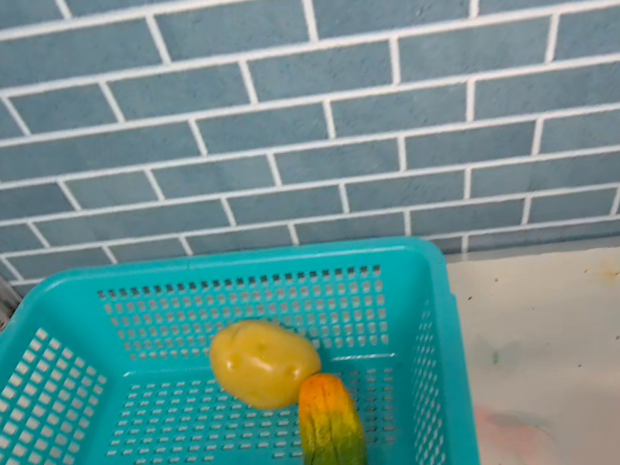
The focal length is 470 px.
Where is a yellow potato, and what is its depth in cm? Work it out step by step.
Position in the image: (265, 358)
Edge pixels: (243, 401), (280, 327)
Size in pixels = √((280 - 243)² + (401 - 327)²) = 83 px
True size ≈ 6.4 cm
Depth = focal length × true size / size in pixels = 470 × 6.4 / 83 = 36.2 cm
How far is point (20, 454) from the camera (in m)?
0.37
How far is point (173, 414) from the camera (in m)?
0.44
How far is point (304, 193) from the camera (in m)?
0.49
